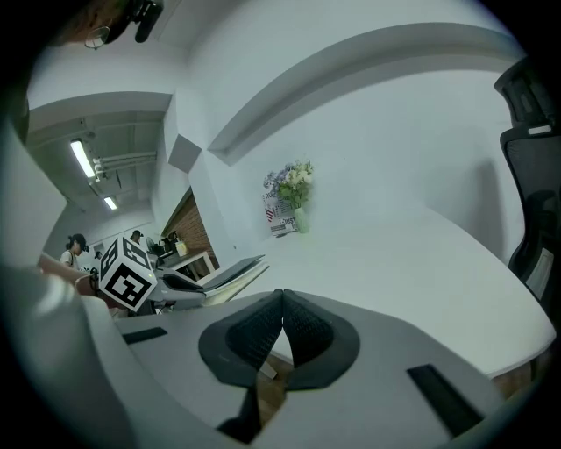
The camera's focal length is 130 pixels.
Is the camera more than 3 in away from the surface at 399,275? yes
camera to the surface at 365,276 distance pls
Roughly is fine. 9 in
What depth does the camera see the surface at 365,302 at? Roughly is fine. 6 in
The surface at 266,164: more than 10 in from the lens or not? yes
